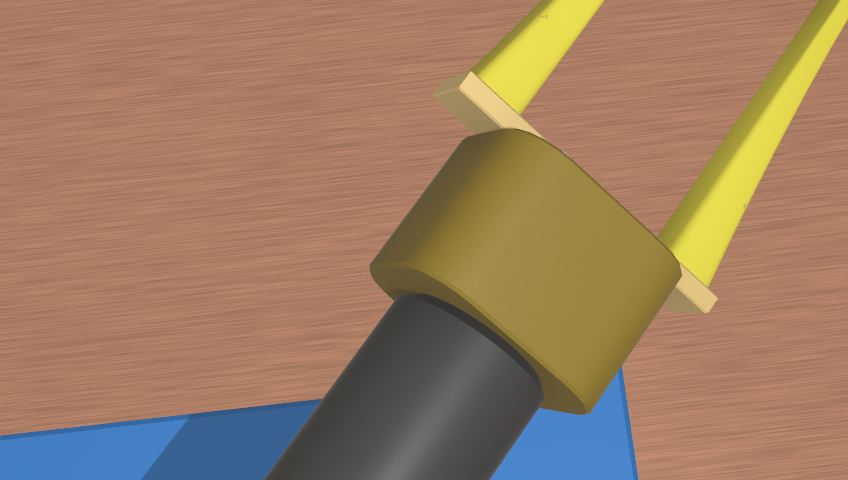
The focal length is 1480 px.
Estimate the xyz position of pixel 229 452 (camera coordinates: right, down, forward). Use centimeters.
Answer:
(-6.7, 7.4, 51.2)

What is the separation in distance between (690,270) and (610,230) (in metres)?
0.04

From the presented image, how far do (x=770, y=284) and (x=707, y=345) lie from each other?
0.09 meters

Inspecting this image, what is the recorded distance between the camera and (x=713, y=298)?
0.40 m

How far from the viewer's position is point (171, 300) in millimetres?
1395

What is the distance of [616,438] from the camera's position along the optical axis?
20.20 inches

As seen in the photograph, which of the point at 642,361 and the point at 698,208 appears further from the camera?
the point at 642,361

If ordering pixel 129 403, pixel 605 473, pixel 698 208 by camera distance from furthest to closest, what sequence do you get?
pixel 129 403
pixel 605 473
pixel 698 208

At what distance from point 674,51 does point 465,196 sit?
44.50 inches

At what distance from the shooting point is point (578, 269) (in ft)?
1.18

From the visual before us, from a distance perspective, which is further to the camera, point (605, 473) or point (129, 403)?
point (129, 403)

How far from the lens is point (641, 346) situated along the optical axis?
138.3 centimetres

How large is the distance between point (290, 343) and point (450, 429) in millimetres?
1045

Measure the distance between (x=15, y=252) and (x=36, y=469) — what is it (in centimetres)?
93.3

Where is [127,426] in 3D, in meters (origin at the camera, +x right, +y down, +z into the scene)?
(-0.103, 0.065, 0.514)

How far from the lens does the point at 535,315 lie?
0.36 m

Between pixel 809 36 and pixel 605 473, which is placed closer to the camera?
pixel 809 36

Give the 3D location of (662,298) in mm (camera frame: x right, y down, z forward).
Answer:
(60, 15, 374)

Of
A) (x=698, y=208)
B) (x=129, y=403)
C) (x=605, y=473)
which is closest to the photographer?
(x=698, y=208)

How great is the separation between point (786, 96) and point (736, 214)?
0.122 ft

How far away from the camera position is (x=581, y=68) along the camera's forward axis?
57.00 inches

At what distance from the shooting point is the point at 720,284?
1.40 m

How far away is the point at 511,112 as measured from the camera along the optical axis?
0.37 meters
